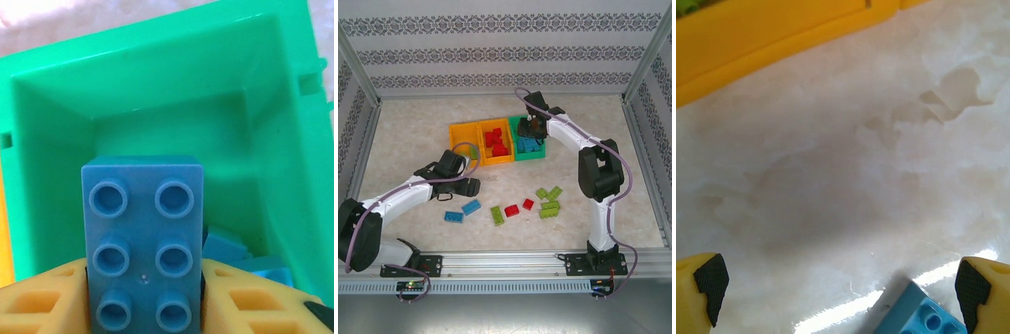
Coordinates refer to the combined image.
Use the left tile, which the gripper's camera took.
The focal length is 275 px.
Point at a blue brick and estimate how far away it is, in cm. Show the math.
Position in the image: (143, 236)
Endpoints: (86, 245), (202, 245)
Apparent span = 202 − 86 = 116 px
True span ≈ 3.1 cm
Depth = focal length × true span / apparent span = 275 × 3.1 / 116 = 7.3 cm
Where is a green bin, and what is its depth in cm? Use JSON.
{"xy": [130, 75], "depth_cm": 12.0}
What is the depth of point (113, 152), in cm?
18.0
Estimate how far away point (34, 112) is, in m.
0.12
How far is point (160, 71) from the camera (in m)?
0.12
